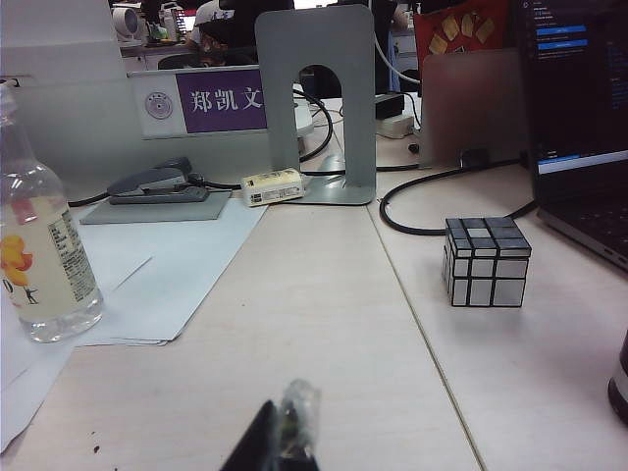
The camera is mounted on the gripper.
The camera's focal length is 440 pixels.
(1) What is the distance that the fingertips are from the bottle at (39, 254)?
A. 4 cm B. 8 cm C. 32 cm D. 16 cm
Solution: C.
